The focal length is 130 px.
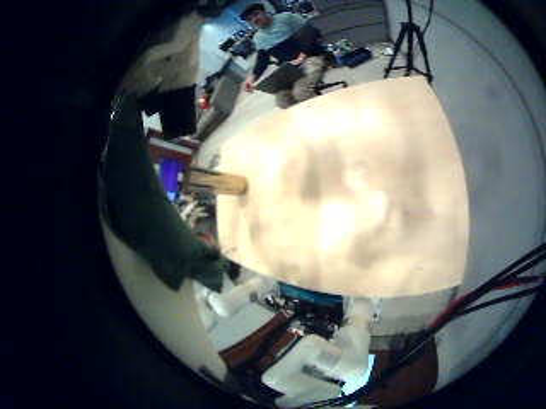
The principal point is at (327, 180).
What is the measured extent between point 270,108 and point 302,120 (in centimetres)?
159.3

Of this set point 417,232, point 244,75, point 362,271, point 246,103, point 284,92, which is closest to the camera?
point 417,232

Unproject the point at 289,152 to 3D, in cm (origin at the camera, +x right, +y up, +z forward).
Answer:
(-15.7, 11.1, 49.9)

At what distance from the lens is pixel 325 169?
16.97 inches

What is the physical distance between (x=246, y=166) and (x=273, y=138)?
0.21 meters

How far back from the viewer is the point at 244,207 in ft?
1.81

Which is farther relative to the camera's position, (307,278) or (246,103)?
(246,103)

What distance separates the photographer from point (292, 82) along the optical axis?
2.442ft

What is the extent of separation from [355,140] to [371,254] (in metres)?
0.36

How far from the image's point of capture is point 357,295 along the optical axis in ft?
1.06

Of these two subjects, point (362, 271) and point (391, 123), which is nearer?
point (362, 271)

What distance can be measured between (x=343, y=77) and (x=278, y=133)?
133.1 centimetres

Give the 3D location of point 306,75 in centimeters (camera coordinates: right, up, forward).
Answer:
(-15.3, 73.2, 73.3)

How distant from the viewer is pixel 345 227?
0.38 meters

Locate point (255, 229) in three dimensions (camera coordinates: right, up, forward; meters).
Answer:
(-0.331, -0.224, 0.510)

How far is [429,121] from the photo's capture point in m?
0.33

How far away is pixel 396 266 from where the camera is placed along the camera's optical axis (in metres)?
0.30

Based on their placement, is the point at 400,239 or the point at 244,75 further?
the point at 244,75

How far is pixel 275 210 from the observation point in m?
0.48

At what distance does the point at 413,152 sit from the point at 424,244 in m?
0.27

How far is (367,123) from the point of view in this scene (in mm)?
400

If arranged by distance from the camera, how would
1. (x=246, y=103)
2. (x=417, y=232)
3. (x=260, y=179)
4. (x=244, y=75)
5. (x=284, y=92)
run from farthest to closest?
(x=244, y=75) > (x=246, y=103) > (x=284, y=92) > (x=260, y=179) > (x=417, y=232)

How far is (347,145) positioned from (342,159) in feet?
0.16
